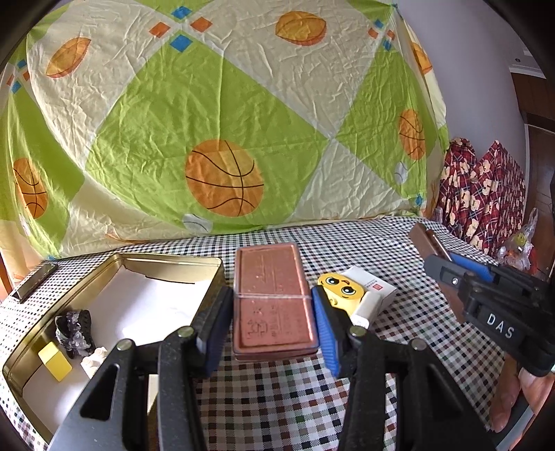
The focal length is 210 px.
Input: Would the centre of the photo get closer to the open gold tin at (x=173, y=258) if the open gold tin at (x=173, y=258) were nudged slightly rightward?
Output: Yes.
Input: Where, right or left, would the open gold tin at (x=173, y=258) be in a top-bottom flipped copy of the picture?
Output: Left.
